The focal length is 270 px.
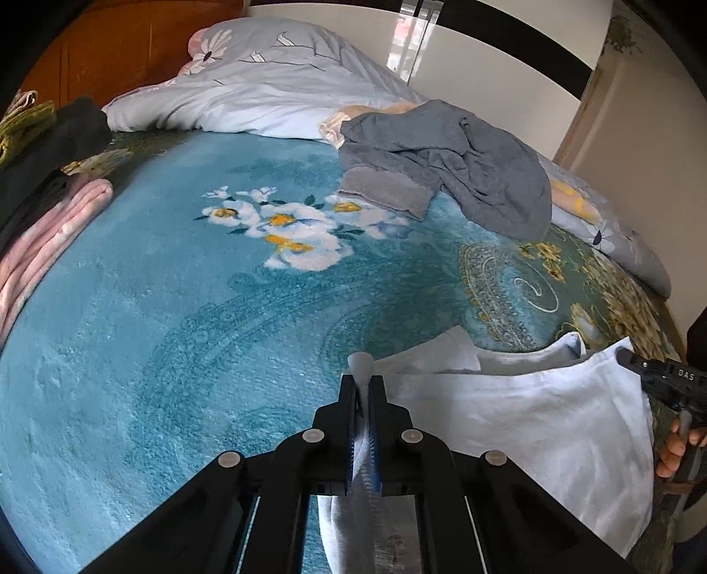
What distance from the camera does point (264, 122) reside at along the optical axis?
375 millimetres

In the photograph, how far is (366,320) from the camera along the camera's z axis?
0.196 m

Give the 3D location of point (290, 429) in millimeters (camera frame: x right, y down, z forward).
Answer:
(-37, 66, 137)

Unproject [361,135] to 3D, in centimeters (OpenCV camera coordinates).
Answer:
(0.5, -26.6, 35.1)

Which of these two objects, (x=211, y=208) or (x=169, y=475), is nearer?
(x=169, y=475)

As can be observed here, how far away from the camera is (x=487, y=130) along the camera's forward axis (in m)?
0.394

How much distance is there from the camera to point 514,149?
39.7 cm

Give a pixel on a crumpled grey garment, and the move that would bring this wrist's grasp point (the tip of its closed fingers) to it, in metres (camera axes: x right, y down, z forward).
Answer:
(451, 163), offset (0.134, -0.246, 0.200)

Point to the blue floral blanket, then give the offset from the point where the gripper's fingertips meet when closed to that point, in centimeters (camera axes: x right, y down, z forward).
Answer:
[176,309], offset (-13.3, -3.6, 3.6)

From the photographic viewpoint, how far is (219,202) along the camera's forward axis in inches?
10.13

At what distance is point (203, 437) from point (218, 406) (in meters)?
0.022

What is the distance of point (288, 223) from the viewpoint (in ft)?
0.825

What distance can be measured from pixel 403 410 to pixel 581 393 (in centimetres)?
20.5

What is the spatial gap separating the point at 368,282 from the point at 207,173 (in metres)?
0.279

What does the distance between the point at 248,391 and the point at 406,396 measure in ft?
0.304

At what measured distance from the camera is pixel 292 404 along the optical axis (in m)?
0.147

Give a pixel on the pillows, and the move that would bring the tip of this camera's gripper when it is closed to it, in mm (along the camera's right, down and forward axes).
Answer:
[273,92], offset (-173, -484, 274)

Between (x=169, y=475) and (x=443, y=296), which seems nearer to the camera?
(x=169, y=475)

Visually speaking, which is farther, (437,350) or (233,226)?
(233,226)

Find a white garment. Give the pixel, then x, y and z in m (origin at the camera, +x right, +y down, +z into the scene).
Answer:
(530, 424), at (0.123, 0.081, 0.152)

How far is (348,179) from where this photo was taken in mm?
303
